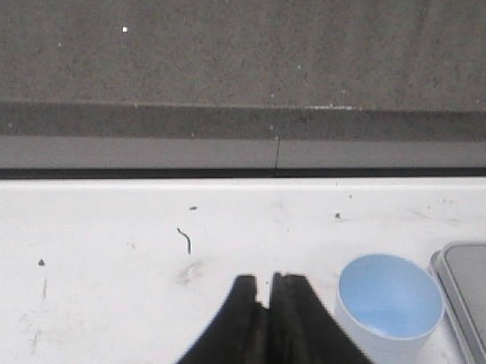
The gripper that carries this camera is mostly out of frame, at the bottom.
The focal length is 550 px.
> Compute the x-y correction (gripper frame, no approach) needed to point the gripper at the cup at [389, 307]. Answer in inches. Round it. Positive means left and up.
[-4, -7]
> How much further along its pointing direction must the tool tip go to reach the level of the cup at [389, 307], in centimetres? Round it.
28
